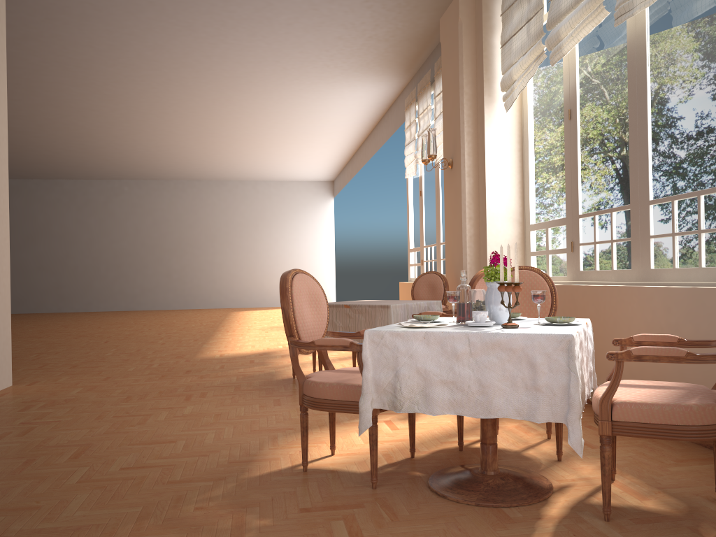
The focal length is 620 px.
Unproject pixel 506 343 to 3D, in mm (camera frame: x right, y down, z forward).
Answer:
(522, 238, 2178)

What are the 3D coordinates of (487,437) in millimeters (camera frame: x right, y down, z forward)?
(535, 669, 2570)

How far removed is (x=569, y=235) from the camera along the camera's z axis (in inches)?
186

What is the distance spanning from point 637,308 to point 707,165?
88 centimetres

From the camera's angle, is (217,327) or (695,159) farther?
(217,327)

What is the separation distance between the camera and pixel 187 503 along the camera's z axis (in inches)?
96.6

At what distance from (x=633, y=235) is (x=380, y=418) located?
77.5 inches

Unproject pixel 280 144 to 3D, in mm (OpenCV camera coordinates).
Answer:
(-1788, -3048, 14352)

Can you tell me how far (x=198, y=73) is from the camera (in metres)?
9.35

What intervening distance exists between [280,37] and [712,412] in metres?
7.23

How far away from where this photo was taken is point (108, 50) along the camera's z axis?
8.35 metres

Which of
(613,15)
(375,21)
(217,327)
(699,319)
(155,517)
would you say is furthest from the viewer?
(217,327)

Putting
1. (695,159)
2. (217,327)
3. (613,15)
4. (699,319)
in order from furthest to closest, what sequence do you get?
(217,327)
(613,15)
(695,159)
(699,319)

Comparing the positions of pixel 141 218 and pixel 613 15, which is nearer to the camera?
pixel 613 15

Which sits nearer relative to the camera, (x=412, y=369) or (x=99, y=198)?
(x=412, y=369)

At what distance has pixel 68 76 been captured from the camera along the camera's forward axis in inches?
369

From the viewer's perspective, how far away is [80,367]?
6.47 m

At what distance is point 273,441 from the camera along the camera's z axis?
3.37 m

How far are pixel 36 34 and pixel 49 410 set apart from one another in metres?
5.58

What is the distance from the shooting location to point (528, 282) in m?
3.40

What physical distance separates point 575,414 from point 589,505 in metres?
0.51

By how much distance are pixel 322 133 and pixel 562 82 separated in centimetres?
898

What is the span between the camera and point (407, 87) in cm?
1006
